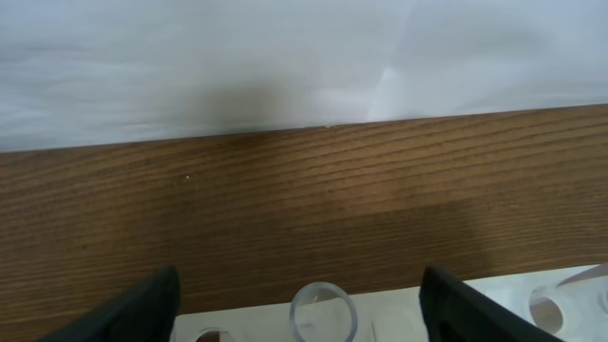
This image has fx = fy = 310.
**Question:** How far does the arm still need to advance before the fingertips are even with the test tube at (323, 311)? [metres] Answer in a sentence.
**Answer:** In the gripper's forward direction, the gap from the tips to the test tube at (323, 311) measures 0.061 meters.

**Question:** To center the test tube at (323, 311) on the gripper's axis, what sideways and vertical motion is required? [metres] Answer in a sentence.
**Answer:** Lining the jaws up with the test tube at (323, 311) requires a translation of 0.012 meters right and 0.086 meters down.

